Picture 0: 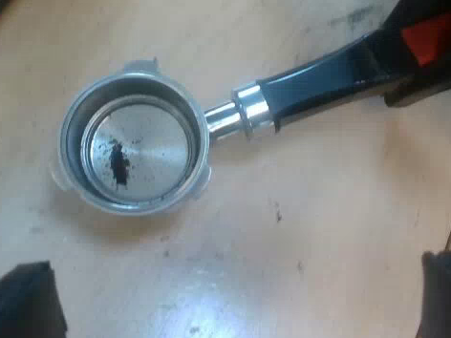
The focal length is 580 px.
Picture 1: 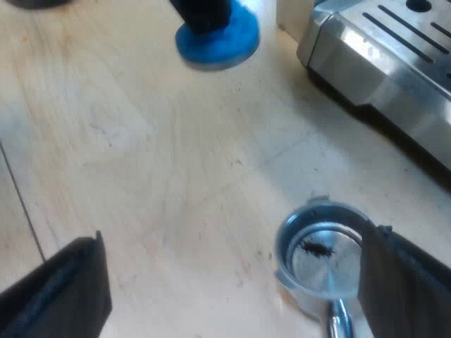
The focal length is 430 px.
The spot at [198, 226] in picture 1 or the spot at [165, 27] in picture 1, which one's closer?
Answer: spot at [198, 226] in picture 1
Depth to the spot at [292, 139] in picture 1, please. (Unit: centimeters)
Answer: 32.7
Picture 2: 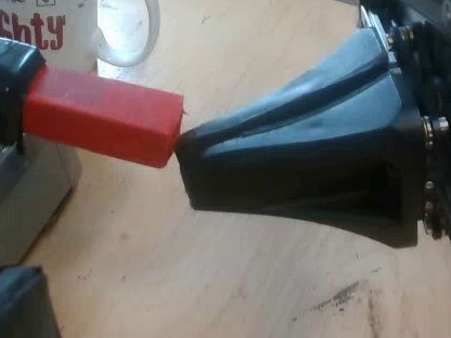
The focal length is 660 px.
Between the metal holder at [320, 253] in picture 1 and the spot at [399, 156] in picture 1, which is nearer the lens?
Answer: metal holder at [320, 253] in picture 1
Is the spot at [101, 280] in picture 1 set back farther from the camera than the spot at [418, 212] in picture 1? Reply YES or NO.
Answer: NO
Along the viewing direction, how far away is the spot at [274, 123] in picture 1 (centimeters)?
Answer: 33.7
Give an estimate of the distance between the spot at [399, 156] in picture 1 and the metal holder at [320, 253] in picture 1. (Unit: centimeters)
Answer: 10.4
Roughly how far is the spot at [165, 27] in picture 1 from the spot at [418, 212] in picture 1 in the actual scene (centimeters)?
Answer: 28.2
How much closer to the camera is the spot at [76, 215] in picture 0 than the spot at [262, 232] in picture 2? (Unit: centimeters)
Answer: 11.1
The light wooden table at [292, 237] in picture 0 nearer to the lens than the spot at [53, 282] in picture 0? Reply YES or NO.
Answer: NO
